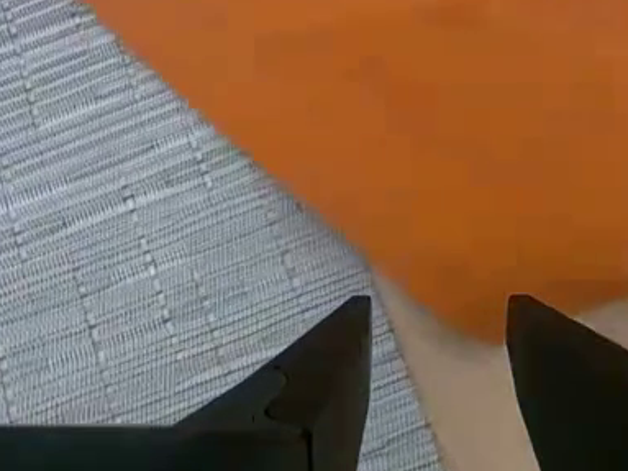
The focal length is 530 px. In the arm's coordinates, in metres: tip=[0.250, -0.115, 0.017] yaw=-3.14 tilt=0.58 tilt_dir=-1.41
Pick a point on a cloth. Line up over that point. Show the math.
Cloth: pixel (99, 268)
Spot straight below the gripper: (440, 319)
Offset right in the image ~ -0.091 m
Offset up in the image ~ 0.013 m
Image right, in the arm's axes = (cos(yaw), sin(yaw)) = (cos(-3.14), sin(-3.14)) = (-1.000, -0.002)
Image up, in the arm's axes = (-sin(yaw), cos(yaw)) = (0.002, -1.000)
Move = offset right * image right + offset up * image up = -0.091 * (-1.000, -0.002) + 0.013 * (0.002, -1.000) = (0.091, -0.013) m
New position = tip + move = (0.250, -0.115) + (0.091, -0.013) = (0.341, -0.128) m
Length of the move = sqrt(0.091**2 + (-0.013)**2) = 0.092 m
Already lined up (within 0.02 m)? 0.092 >= 0.02, so no
